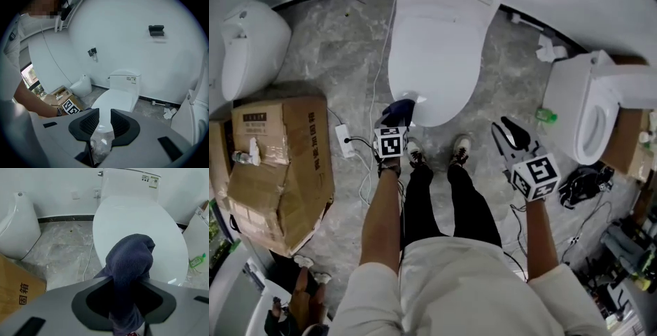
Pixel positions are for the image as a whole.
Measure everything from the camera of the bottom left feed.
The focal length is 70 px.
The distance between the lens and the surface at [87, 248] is 28.3 inches.
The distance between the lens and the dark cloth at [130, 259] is 3.7 inches.
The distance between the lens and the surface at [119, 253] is 4.0 inches.
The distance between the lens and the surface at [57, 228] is 36.1 inches.
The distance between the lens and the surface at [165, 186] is 15.3 inches.
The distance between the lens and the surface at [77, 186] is 22.6 inches.
